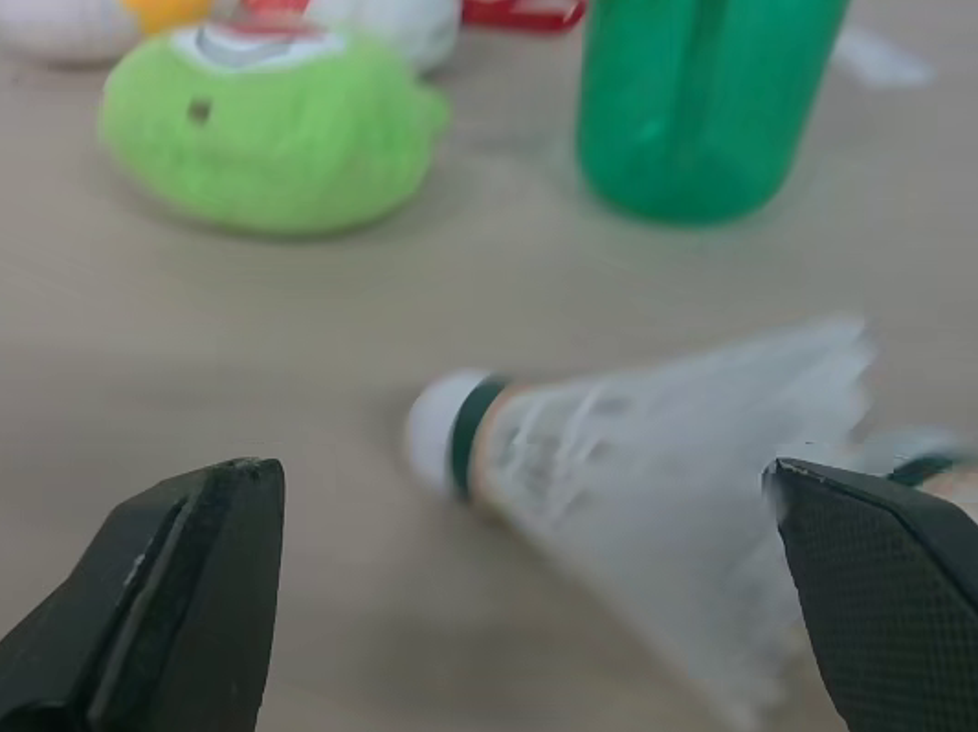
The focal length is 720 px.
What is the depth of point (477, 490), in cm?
13.8
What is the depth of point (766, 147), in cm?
20.4
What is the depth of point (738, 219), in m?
0.223
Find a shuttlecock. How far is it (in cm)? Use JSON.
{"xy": [626, 470], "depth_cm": 12.0}
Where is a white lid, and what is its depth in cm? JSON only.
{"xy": [435, 410], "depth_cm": 14.6}
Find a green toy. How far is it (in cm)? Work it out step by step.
Location: (283, 129)
Edge pixels: (102, 101), (431, 148)
Size in pixels = √((431 - 102)² + (148 - 101)²) = 332 px
Physical size ≈ 9.6 cm
Distance from the camera = focal length × physical size / size in pixels = 720 × 9.6 / 332 = 20.8 cm
